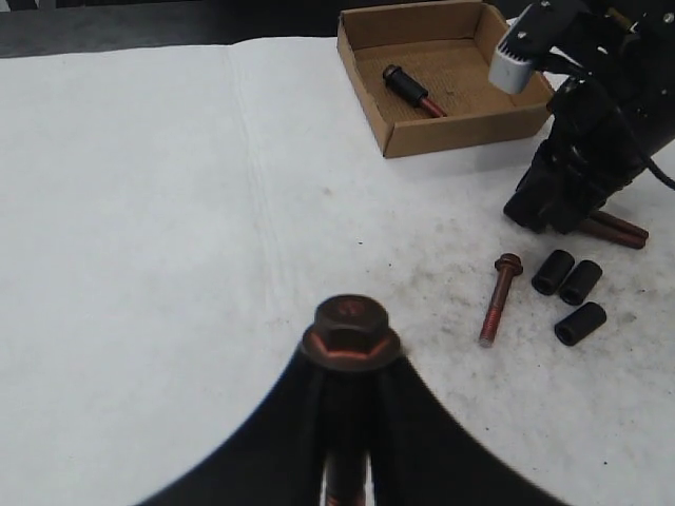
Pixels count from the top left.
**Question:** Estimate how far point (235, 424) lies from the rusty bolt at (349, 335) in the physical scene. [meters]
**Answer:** It comes to 0.243 m.

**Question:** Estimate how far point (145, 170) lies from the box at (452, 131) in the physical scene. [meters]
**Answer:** It comes to 0.252 m.

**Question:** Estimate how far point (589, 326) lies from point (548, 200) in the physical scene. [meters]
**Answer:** It comes to 0.091 m.

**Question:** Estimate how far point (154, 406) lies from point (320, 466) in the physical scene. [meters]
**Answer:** It comes to 0.252 m.

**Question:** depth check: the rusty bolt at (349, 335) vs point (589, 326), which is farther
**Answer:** Point (589, 326) is the farther one.

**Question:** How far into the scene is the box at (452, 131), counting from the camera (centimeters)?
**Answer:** Approximately 43.8 cm.

